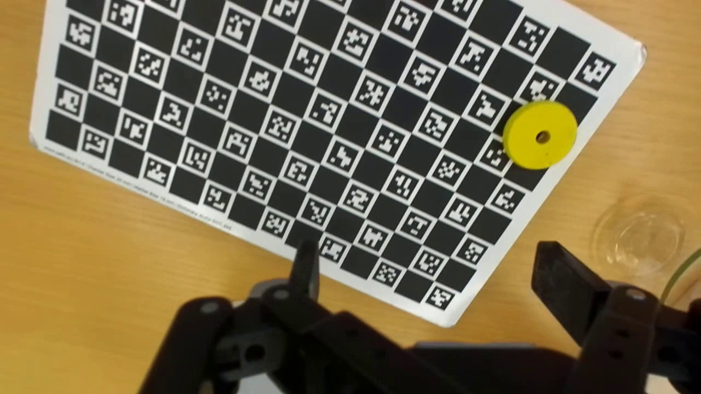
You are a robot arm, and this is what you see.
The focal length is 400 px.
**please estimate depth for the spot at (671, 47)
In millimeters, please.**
222 mm

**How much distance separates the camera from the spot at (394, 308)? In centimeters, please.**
28.5 cm

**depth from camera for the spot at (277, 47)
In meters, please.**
0.219 m

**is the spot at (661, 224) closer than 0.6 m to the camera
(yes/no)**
yes

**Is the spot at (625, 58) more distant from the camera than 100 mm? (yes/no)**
yes

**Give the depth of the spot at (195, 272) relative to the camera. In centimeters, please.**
27.9 cm

